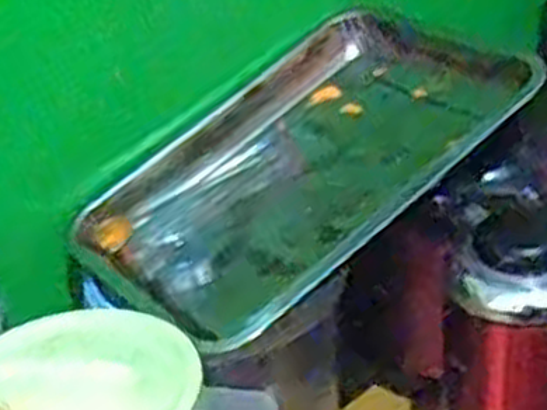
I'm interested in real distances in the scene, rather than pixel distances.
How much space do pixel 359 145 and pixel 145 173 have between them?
189mm

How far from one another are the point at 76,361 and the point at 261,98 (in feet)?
1.210

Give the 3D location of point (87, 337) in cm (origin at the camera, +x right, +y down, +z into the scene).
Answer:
(-11.9, 8.5, 68.1)

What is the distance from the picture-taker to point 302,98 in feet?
3.146

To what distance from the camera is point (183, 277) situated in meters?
0.815

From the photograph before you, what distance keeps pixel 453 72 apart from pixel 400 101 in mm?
52

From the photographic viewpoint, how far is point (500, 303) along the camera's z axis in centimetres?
73.7

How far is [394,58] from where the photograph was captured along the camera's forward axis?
0.951m

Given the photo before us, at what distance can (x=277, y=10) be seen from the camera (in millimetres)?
964

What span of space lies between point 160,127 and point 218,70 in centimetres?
7.1

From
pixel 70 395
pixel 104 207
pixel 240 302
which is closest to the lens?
pixel 70 395

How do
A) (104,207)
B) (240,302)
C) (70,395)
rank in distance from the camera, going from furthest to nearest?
(104,207)
(240,302)
(70,395)

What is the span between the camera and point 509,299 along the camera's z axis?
735mm

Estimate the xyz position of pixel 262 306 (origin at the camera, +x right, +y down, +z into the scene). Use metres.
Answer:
(-0.008, 0.075, 0.784)

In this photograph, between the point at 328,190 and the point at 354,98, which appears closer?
the point at 328,190

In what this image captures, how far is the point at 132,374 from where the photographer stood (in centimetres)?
65.4

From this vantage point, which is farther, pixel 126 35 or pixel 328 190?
pixel 126 35

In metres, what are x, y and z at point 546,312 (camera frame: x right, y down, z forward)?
(0.185, 0.073, 0.720)

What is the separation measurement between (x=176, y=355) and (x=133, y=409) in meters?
0.047

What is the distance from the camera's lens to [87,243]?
0.869 m

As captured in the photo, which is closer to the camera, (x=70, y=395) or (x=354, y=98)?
(x=70, y=395)

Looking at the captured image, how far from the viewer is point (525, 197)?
842 mm

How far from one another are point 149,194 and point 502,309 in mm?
333
